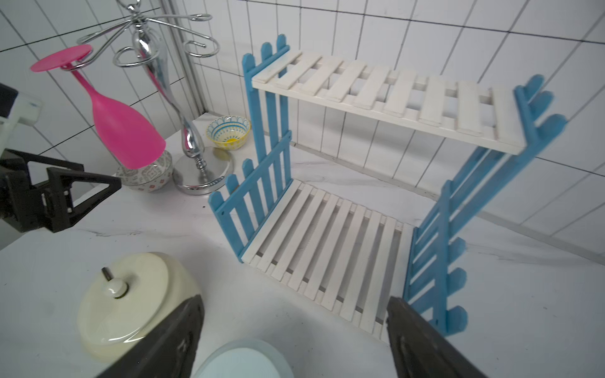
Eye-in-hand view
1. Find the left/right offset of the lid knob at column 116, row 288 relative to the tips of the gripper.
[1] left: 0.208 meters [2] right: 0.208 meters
[1] left: 0.208 meters
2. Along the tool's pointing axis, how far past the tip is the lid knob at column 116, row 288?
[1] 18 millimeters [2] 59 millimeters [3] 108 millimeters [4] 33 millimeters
[3] 108 millimeters
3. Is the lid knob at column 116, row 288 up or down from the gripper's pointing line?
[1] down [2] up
[1] down
